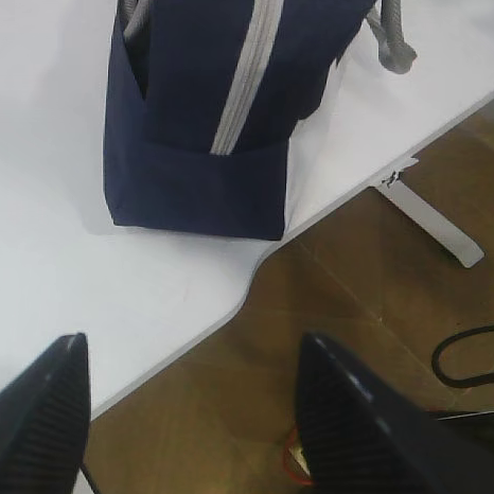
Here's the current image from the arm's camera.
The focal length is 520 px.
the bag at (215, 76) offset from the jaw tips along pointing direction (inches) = 8
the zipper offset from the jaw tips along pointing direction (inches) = 8
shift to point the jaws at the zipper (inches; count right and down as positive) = [1, -3]
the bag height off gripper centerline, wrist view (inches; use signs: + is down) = -2
